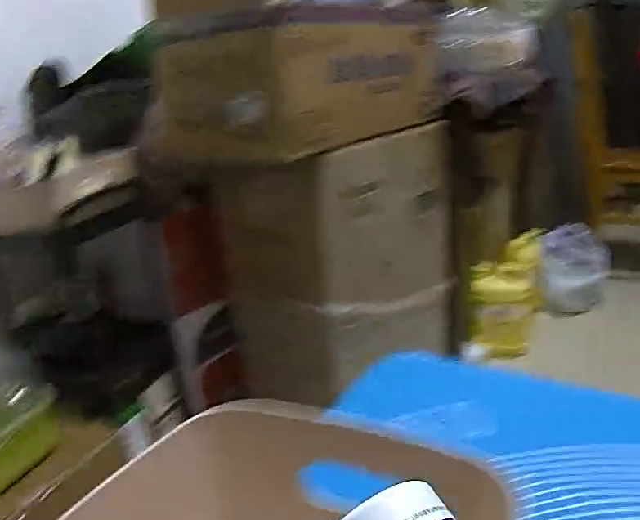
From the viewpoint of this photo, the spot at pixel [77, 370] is 1023 millimeters away.
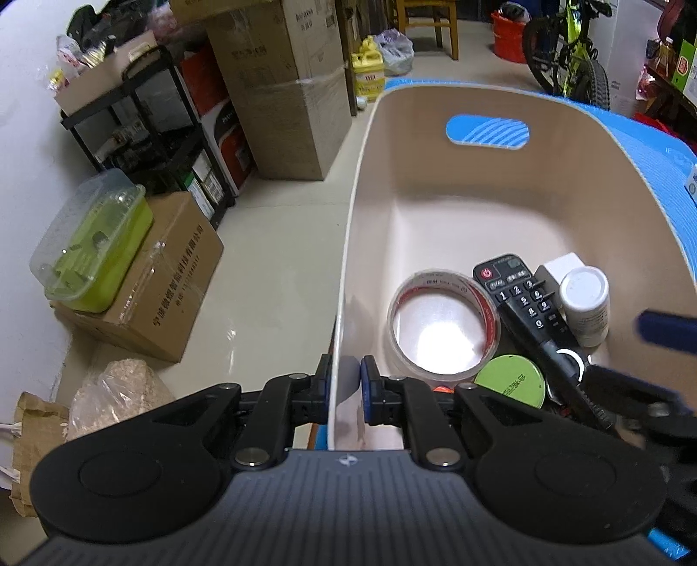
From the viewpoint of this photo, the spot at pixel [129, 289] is 594 millimeters away.
